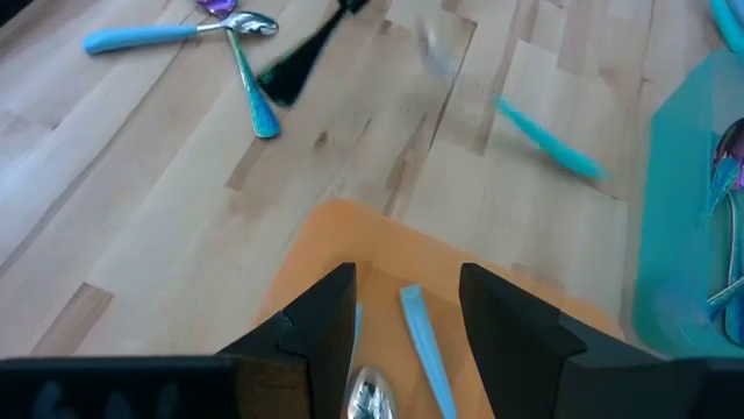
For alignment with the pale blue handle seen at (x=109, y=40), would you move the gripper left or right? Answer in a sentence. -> The pale blue handle seen at (x=109, y=40) is positioned to the gripper's left.
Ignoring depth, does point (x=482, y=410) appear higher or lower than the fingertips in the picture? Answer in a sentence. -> Point (x=482, y=410) is lower in the picture.
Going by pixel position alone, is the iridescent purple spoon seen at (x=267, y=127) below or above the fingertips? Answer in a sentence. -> In the picture, the iridescent purple spoon seen at (x=267, y=127) is above the fingertips.
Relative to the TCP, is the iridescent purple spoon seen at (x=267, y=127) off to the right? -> No.
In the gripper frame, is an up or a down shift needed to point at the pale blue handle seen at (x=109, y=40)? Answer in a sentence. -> For pointing at the pale blue handle seen at (x=109, y=40), the required vertical shift in the gripper's frame is up.
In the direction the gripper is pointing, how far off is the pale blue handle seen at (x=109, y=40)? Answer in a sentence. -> Along the gripper's pointing direction, the pale blue handle seen at (x=109, y=40) lies ahead of the fingertips by 23.6cm.
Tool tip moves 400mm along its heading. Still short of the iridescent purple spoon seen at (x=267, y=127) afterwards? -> No.
